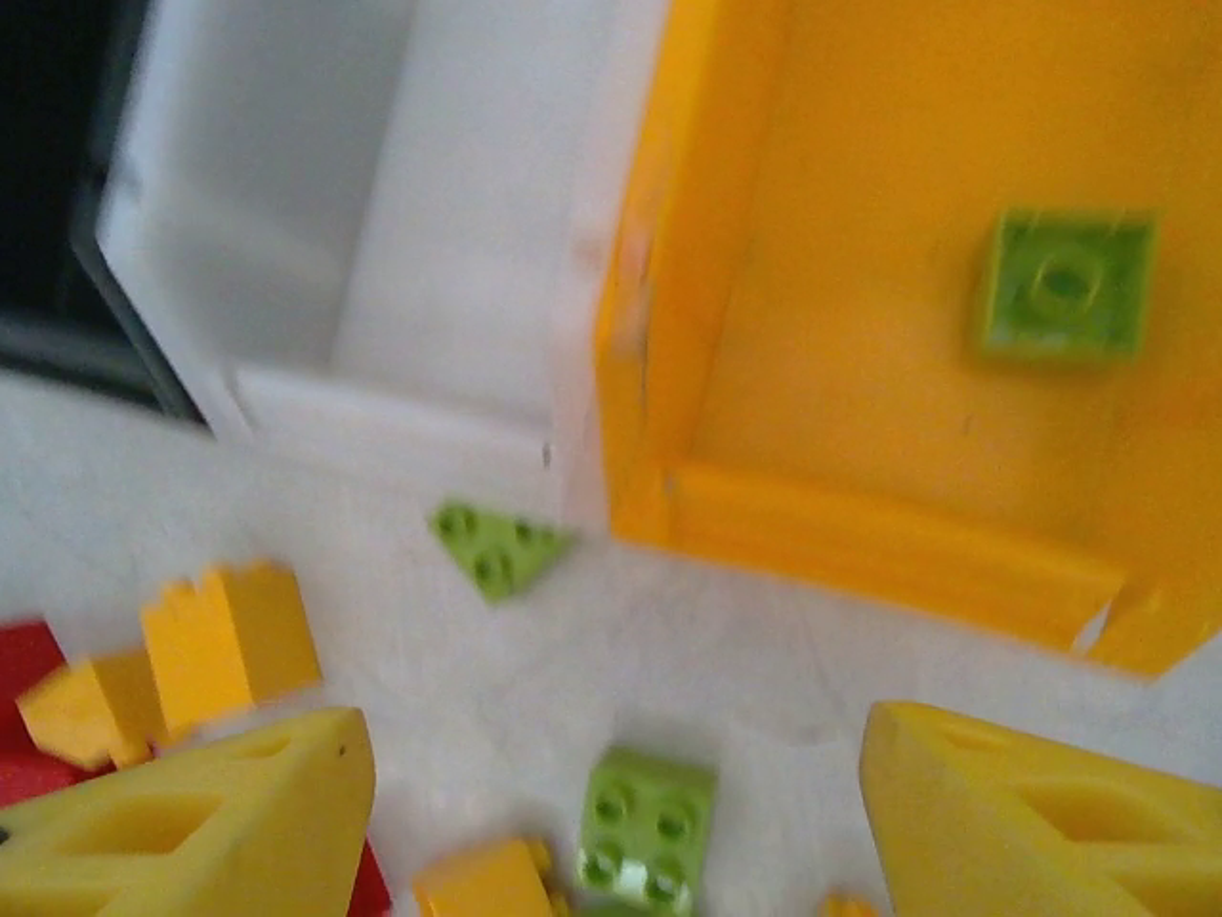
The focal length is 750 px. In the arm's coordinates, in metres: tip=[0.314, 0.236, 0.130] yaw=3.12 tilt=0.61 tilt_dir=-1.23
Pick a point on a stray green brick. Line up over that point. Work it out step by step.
Stray green brick: at (646, 820)
Spot straight below the gripper: (717, 629)
Error right in the image ≈ -0.018 m
Error up in the image ≈ -0.046 m
Image right, in the arm's axes = (cos(yaw), sin(yaw)) = (cos(3.12), sin(3.12)) = (-1.000, 0.022)
Image up, in the arm's axes = (-sin(yaw), cos(yaw)) = (-0.022, -1.000)
Move = error right × image right + error up × image up = -0.018 × (-1.000, 0.022) + (-0.046) × (-0.022, -1.000) = (0.019, 0.046) m
Target = tip + move = (0.314, 0.236) + (0.019, 0.046) = (0.333, 0.282) m
Length of the move = √(0.019² + 0.046²) = 0.050 m
Lined up to begin with (within 0.02 m)? 0.050 ≥ 0.02, so no
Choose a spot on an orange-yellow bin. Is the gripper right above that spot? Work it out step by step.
Orange-yellow bin: at (808, 425)
Spot straight below the gripper: (717, 629)
Error right in the image ≈ 0.026 m
Error up in the image ≈ 0.055 m
Image right, in the arm's axes = (cos(yaw), sin(yaw)) = (cos(3.12), sin(3.12)) = (-1.000, 0.022)
Image up, in the arm's axes = (-sin(yaw), cos(yaw)) = (-0.022, -1.000)
Move = error right × image right + error up × image up = 0.026 × (-1.000, 0.022) + 0.055 × (-0.022, -1.000) = (-0.027, -0.054) m
Target = tip + move = (0.314, 0.236) + (-0.027, -0.054) = (0.287, 0.182) m
Length of the move = √((-0.027)² + (-0.054)²) = 0.060 m
Lined up (within 0.02 m)? 0.060 ≥ 0.02, so no
